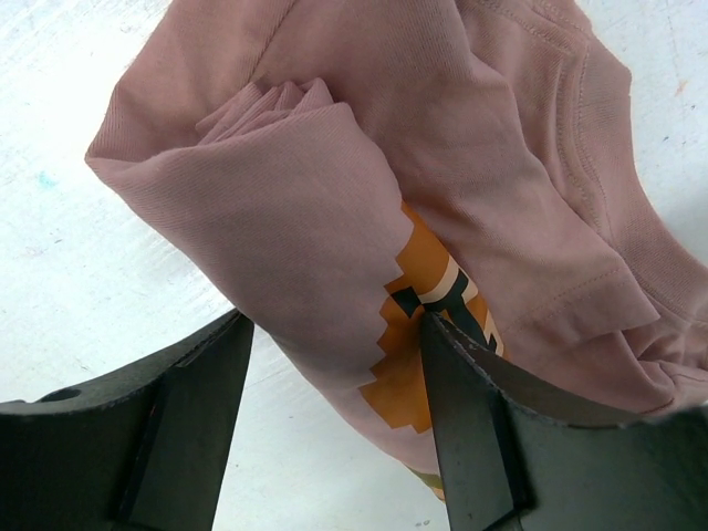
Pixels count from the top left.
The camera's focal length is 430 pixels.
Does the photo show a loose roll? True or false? true
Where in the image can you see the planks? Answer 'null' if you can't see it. null
